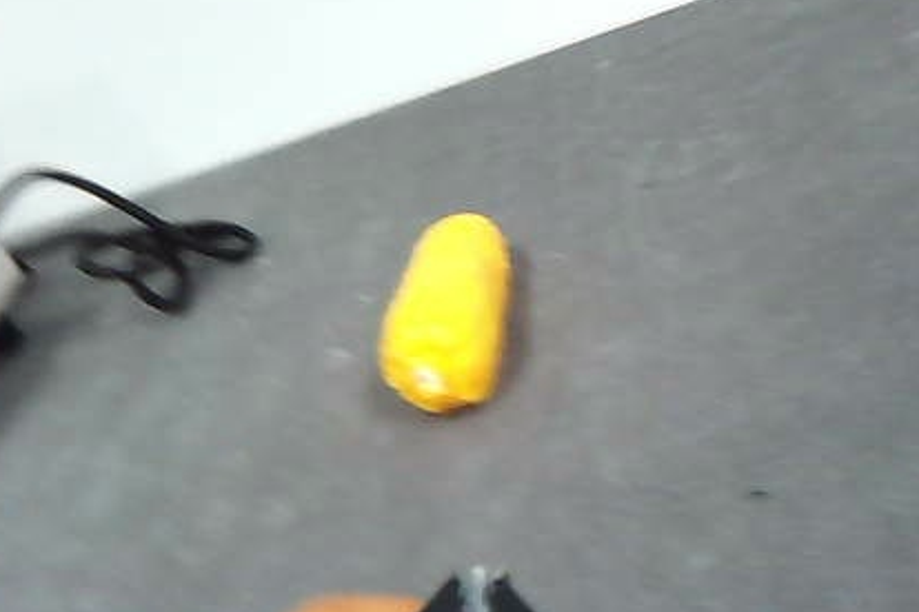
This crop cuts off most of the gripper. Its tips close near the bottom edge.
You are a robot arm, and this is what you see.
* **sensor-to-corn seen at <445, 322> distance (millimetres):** 383
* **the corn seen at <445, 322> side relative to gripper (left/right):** left
